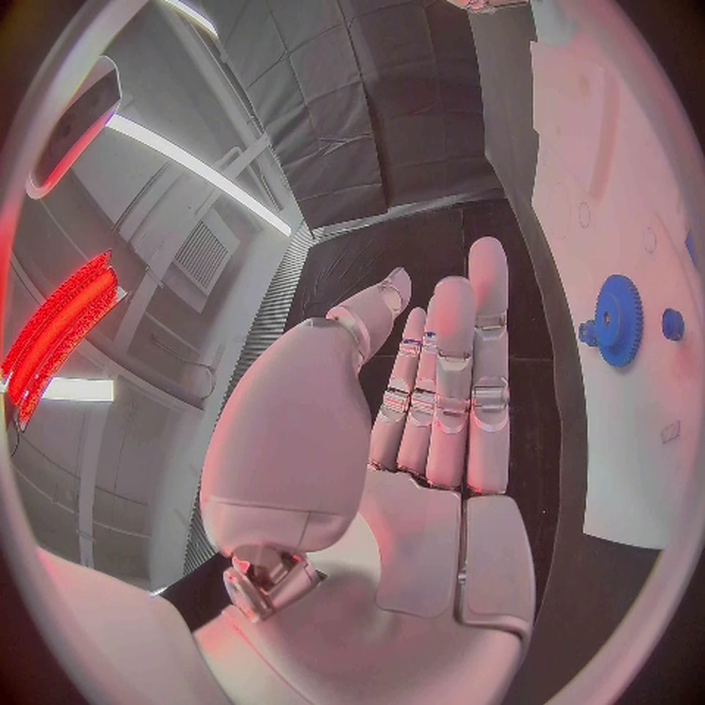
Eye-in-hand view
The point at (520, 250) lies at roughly 2 feet from the camera.
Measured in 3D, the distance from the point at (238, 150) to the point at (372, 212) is 6 feet.
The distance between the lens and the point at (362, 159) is 3 feet.
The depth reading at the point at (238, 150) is 5 feet.
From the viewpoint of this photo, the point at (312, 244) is 5 feet away.
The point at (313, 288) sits 4 feet from the camera.
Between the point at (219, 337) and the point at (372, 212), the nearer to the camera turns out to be the point at (372, 212).
